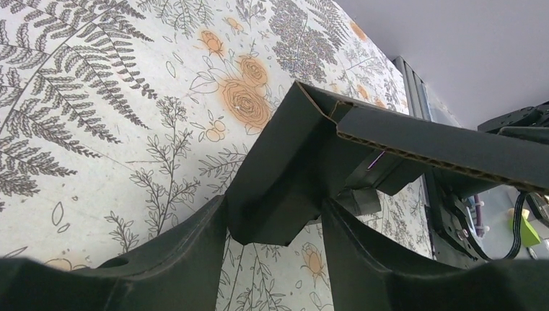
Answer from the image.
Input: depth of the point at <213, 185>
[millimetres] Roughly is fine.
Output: 172 mm
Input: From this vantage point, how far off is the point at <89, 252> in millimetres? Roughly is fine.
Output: 118 mm
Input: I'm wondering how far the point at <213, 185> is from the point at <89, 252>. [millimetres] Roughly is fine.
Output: 68 mm
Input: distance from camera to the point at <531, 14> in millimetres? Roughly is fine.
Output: 525 mm
